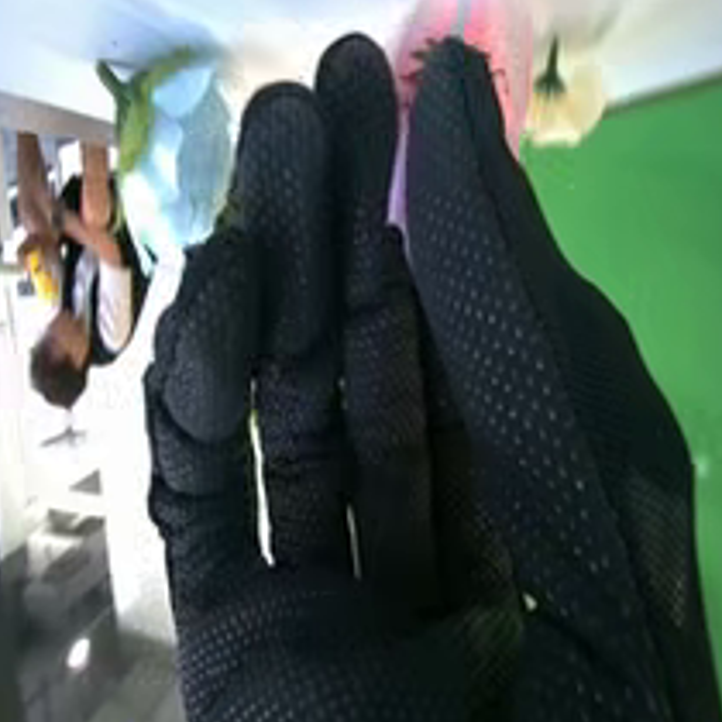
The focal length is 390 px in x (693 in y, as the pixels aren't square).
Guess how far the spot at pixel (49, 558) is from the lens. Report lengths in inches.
roughly 162.3in
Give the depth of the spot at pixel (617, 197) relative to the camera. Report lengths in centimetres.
roughly 102.4cm
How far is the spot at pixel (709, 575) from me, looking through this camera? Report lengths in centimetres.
roughly 103.7cm
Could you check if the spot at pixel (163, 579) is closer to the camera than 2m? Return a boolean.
false
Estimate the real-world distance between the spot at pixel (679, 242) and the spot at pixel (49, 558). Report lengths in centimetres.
roughly 538.3cm
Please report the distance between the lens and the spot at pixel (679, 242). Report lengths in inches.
roughly 38.6in
